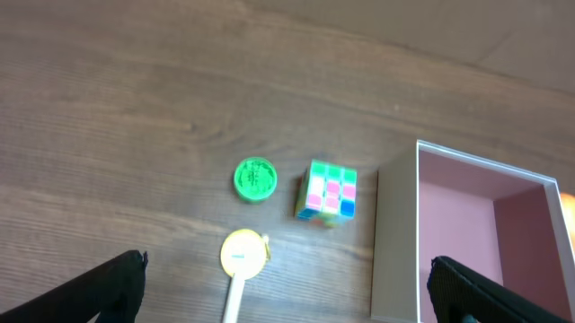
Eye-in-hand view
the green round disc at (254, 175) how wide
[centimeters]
5.1 centimeters or so.
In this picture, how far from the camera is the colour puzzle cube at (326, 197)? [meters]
Its depth is about 0.322 meters.
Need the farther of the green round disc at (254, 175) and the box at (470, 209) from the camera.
The box, it's more distant.
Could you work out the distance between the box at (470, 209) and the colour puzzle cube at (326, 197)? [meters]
Roughly 0.246 meters in a straight line.
